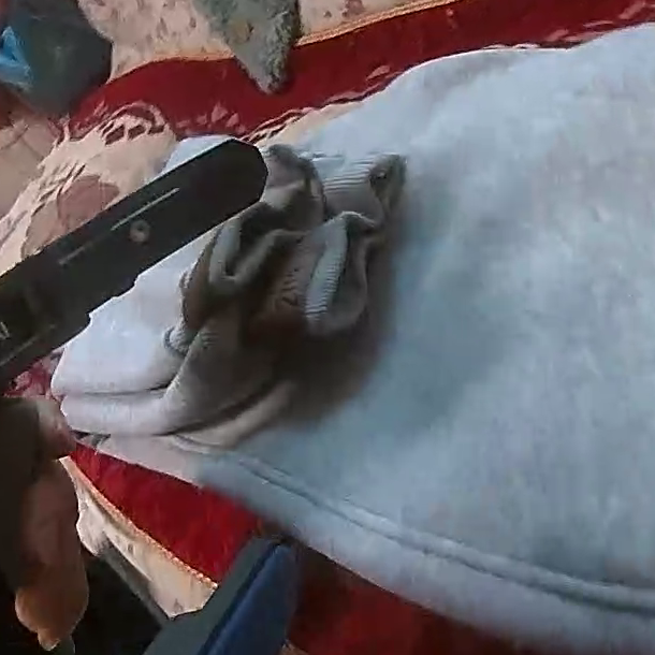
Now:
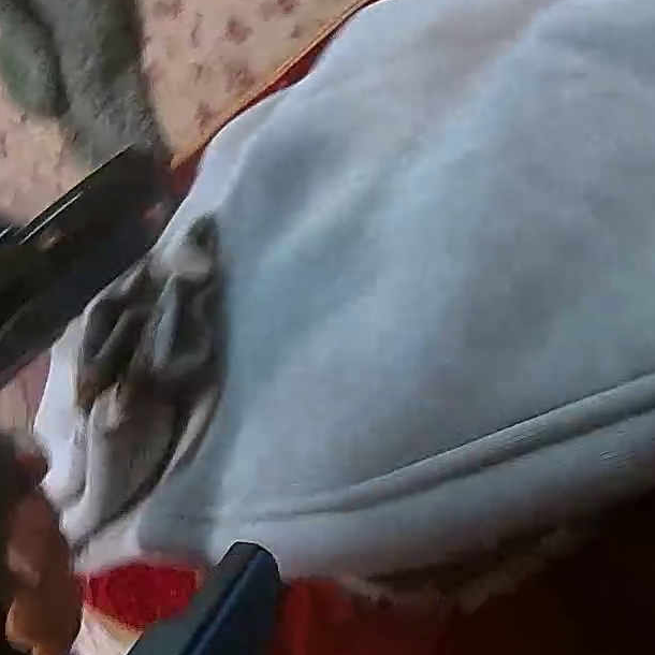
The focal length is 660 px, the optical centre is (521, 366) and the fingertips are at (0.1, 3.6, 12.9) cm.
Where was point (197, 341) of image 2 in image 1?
[350, 300]
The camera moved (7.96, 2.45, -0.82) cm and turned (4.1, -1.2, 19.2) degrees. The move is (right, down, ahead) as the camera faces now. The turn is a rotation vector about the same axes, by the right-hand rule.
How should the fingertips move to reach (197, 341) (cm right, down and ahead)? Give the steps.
Match in image 1: (350, 300)
Lens distortion: too large to triangulate
Depth by eye ≈ 26.5 cm
Right of the camera ≈ -14.3 cm
Down from the camera ≈ -1.1 cm
From the fingertips = (right, down, depth) - fingertips = (-14.3, -1.1, 26.5) - (0.1, 3.6, 12.9) = (-14.4, -4.7, 13.6) cm
Would closing now pinch that exact spot? no
